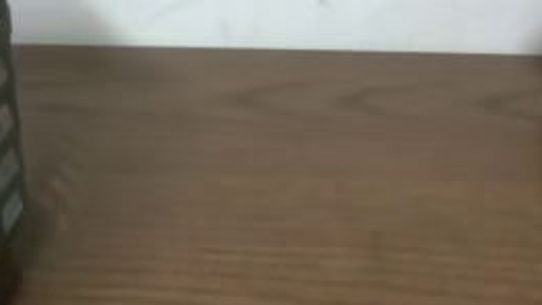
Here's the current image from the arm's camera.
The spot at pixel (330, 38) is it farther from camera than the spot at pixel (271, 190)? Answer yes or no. Yes
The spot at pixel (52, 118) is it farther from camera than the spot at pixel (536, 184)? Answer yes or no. Yes
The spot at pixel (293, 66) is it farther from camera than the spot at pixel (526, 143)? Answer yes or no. Yes
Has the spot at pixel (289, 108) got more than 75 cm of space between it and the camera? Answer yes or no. No
